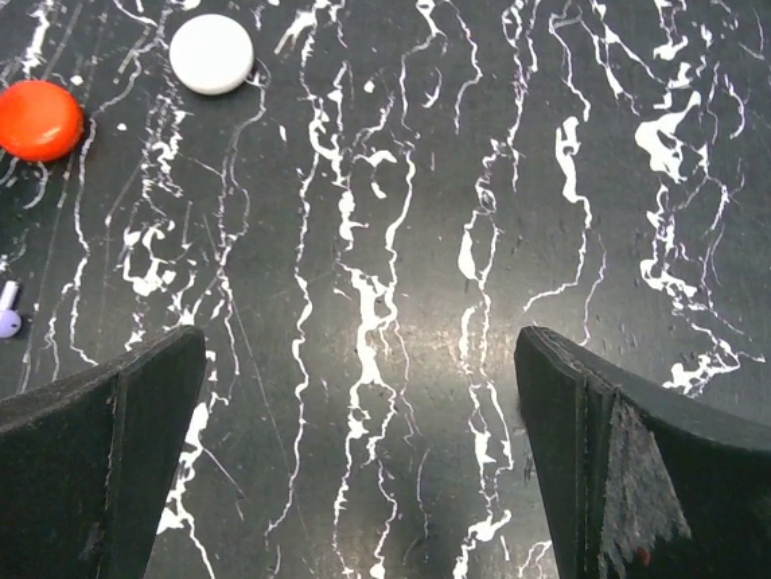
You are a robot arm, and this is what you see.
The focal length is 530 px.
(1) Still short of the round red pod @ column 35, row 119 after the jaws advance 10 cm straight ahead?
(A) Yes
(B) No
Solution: A
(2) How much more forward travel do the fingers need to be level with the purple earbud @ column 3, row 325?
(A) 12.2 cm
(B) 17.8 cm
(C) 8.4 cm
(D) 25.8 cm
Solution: C
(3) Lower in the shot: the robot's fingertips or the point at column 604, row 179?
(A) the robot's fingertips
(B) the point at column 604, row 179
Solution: A
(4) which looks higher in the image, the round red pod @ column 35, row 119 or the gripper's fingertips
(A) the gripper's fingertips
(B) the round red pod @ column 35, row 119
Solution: B
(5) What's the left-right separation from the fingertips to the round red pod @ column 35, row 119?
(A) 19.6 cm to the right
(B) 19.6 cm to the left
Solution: B
